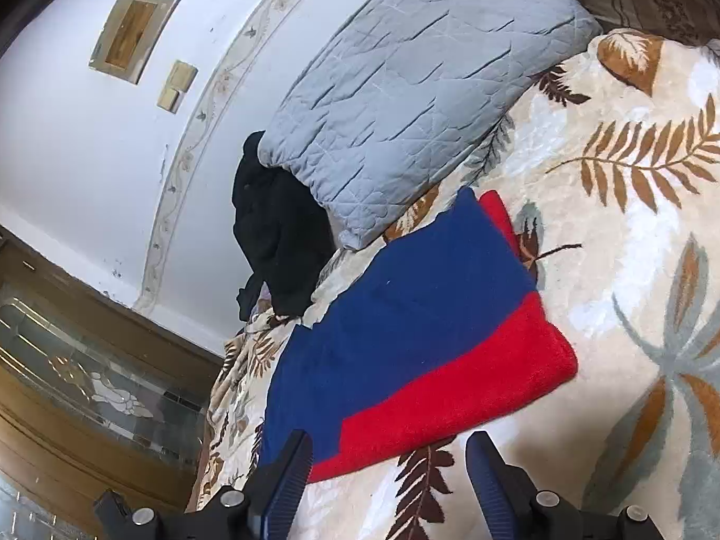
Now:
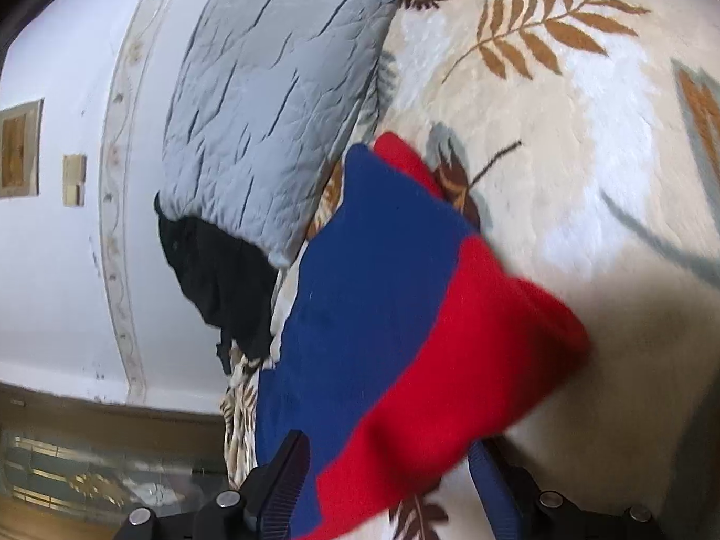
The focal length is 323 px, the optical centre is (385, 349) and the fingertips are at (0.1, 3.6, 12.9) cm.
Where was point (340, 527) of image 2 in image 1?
[352, 463]
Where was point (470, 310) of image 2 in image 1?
[519, 331]
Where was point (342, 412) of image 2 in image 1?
[383, 376]
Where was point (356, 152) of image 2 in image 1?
[465, 194]
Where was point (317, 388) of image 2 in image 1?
[368, 352]
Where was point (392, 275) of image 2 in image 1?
[469, 293]
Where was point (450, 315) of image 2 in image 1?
[503, 334]
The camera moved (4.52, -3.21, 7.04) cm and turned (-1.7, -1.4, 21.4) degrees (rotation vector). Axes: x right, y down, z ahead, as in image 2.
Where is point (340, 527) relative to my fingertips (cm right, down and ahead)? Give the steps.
Match in image 1: (352, 463)
Lens distortion: too large to triangulate
Depth ~ 21.6 cm
Right of the camera ~ -3.4 cm
Down from the camera ~ 13.4 cm
From the fingertips = (right, down, depth) - fingertips = (-3.4, 13.4, 21.6) - (0.1, 3.6, 12.9) = (-3.5, 9.8, 8.7) cm
Is that point where the fingertips would close? no
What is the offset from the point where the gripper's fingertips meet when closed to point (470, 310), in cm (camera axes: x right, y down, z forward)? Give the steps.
Match in image 1: (519, 331)
Lens distortion: too large to triangulate
Depth ~ 11.0 cm
Right of the camera = (x - centre x) * depth / focal length = (470 - 385) * 11.0 / 323 = 2.9 cm
Down from the camera = (y - centre y) * depth / focal length = (310 - 349) * 11.0 / 323 = -1.3 cm
From the fingertips = (right, down, depth) - fingertips = (2.9, -1.3, 11.0) - (0.1, 3.6, 12.9) = (2.8, -4.9, -1.9) cm
Is that point where the fingertips would close? no
